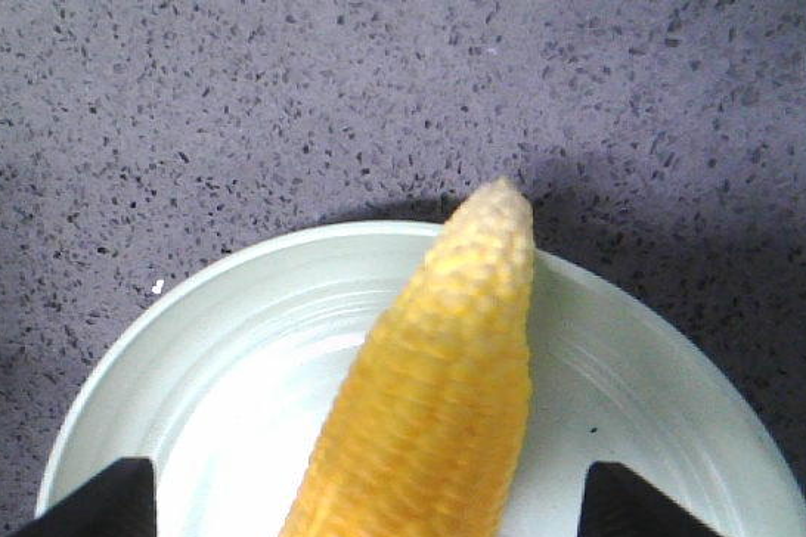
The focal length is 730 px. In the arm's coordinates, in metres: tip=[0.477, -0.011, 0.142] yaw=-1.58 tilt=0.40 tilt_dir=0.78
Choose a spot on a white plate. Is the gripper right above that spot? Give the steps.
White plate: at (217, 387)
Going straight down, the gripper lands at: (412, 468)
Error right in the image ≈ -0.067 m
Error up in the image ≈ 0.005 m
Image right, in the arm's axes = (cos(yaw), sin(yaw)) = (cos(-1.58), sin(-1.58)) = (-0.009, -1.000)
Image up, in the arm's axes = (-sin(yaw), cos(yaw)) = (1.000, -0.009)
Move = error right × image right + error up × image up = -0.067 × (-0.009, -1.000) + 0.005 × (1.000, -0.009) = (0.006, 0.067) m
Goal = tip + move = (0.477, -0.011) + (0.006, 0.067) = (0.483, 0.056) m
Distance to move = √(0.006² + 0.067²) = 0.067 m
Lined up (within 0.02 m)? 0.067 ≥ 0.02, so no
